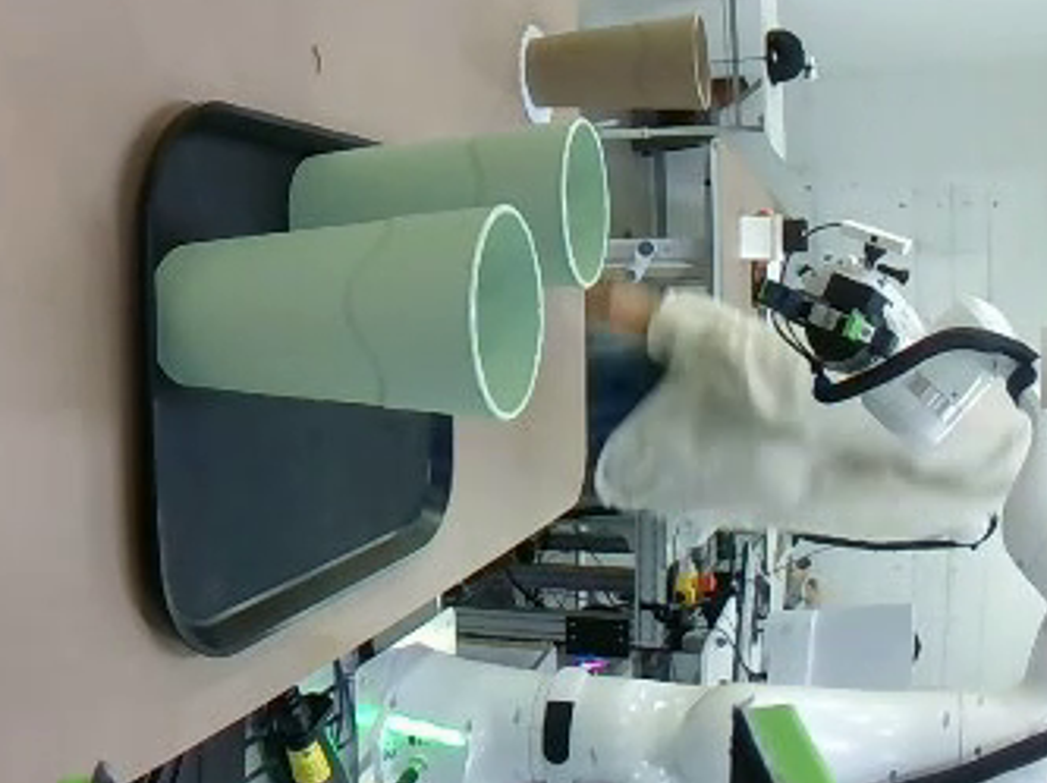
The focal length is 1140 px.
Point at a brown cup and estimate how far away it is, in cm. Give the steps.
Pixel: (652, 64)
Edges: (525, 69), (708, 62)
Apparent span = √((708 − 525)² + (69 − 62)²) = 183 px
Physical span ≈ 16.4 cm
Depth = focal length × physical span / apparent span = 1140 × 16.4 / 183 = 102.2 cm
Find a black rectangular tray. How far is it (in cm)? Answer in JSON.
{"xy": [287, 498], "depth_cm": 61.9}
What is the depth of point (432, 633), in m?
1.095
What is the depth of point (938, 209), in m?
3.640
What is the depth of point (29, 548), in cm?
42.4
